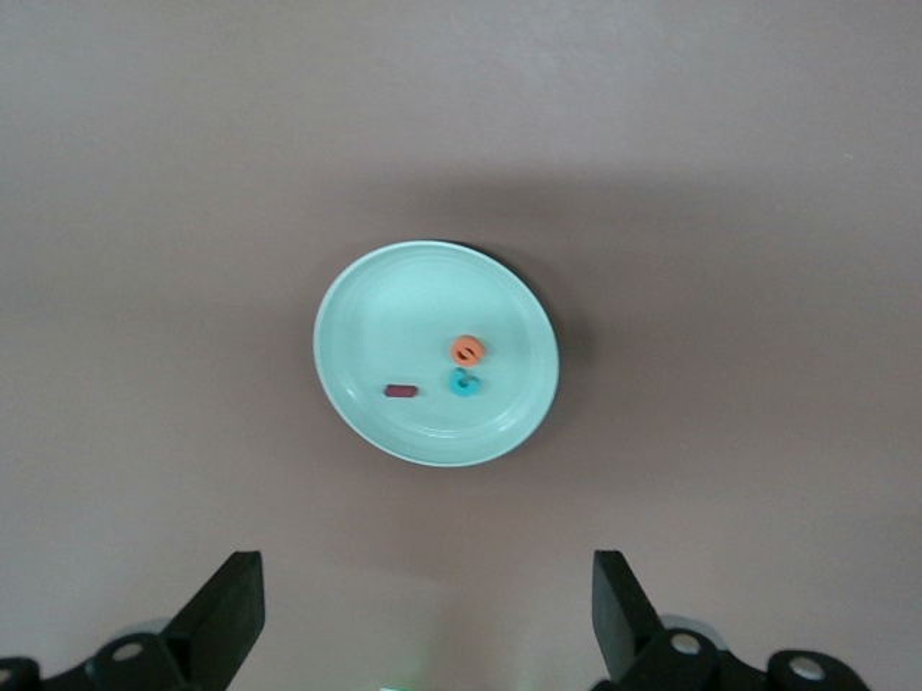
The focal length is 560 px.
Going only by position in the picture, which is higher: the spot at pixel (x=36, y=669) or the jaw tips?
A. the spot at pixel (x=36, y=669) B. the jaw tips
B
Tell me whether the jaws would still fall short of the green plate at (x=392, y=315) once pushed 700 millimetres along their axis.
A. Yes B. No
B
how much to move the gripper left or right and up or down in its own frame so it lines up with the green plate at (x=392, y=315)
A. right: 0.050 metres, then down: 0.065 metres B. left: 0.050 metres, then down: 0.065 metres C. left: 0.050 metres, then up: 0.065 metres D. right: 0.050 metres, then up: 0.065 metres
C
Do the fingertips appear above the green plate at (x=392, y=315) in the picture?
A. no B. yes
A
